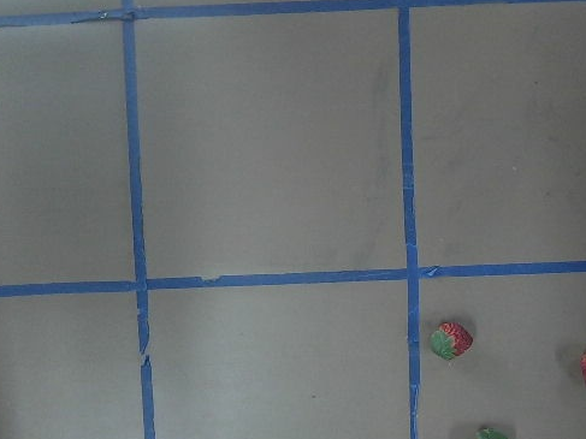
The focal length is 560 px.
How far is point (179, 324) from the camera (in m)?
0.504
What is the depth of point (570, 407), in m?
0.511
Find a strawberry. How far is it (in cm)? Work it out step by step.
Position in the image: (451, 340)
Edges: (439, 355), (461, 327)
Span in pixels = sqrt((461 - 439)^2 + (355 - 327)^2) = 36 px
Actual span: about 3.1 cm
Depth = focal length * actual span / span in pixels = 560 * 3.1 / 36 = 48.2 cm
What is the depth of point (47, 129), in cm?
49.3
